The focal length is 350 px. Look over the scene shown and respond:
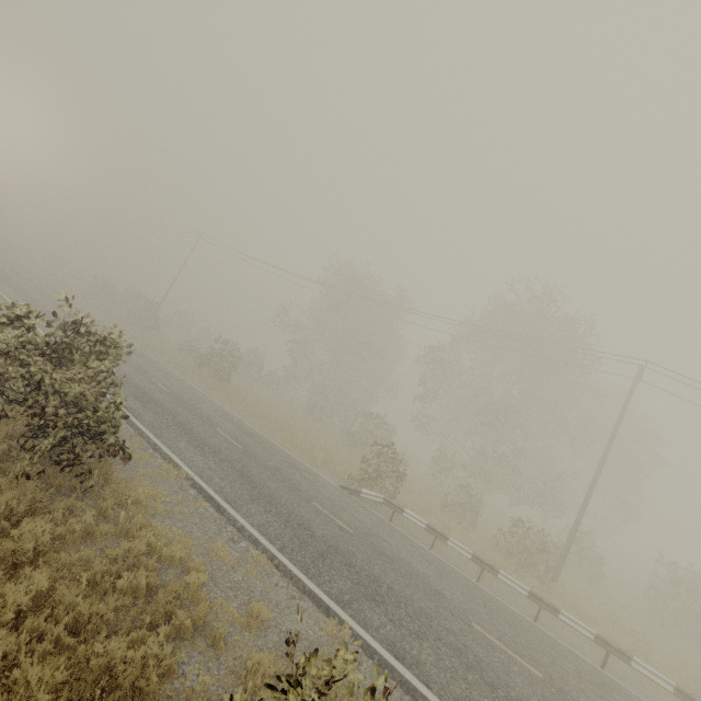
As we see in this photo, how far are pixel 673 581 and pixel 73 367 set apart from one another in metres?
29.2

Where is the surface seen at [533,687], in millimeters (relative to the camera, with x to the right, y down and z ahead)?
(4188, 7688, 8000)

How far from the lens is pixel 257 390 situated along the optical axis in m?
31.8

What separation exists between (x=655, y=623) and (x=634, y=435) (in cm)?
1729

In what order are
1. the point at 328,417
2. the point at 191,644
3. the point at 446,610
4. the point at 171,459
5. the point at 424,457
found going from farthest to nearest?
the point at 424,457 > the point at 328,417 > the point at 171,459 > the point at 446,610 > the point at 191,644

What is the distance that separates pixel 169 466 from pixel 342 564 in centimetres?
575

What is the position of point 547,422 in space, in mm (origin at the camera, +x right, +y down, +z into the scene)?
(16118, 5882, 28734)

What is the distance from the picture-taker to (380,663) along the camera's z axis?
6.80 m

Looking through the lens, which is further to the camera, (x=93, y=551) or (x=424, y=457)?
(x=424, y=457)

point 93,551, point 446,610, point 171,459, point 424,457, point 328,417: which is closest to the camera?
point 93,551

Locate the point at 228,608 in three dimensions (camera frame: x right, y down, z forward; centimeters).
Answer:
(-222, 468, 636)

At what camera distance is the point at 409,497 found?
20.2 m

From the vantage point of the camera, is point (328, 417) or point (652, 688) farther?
point (328, 417)

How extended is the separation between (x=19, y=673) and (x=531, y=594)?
549 inches

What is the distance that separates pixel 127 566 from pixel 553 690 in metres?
9.88

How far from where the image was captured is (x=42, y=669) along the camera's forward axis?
4.36 meters

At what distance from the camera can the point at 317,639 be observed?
6742 mm

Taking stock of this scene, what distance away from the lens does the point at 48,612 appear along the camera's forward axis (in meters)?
5.09

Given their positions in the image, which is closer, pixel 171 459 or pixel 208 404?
pixel 171 459

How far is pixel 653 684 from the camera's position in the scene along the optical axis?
11883 millimetres

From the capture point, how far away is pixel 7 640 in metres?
4.20

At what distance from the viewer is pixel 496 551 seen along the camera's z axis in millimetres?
17844

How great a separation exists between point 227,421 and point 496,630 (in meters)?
13.6
